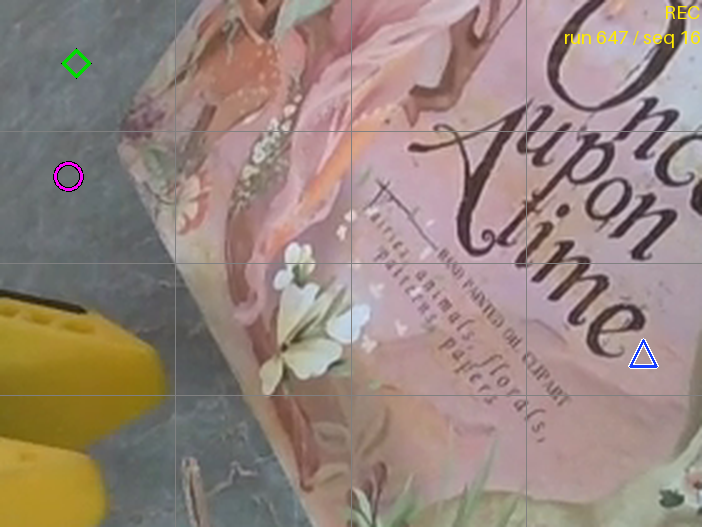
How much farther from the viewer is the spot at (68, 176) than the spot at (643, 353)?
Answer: 34.1 cm
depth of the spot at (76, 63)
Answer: 54.0 cm
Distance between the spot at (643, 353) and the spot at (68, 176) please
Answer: 39.8 cm
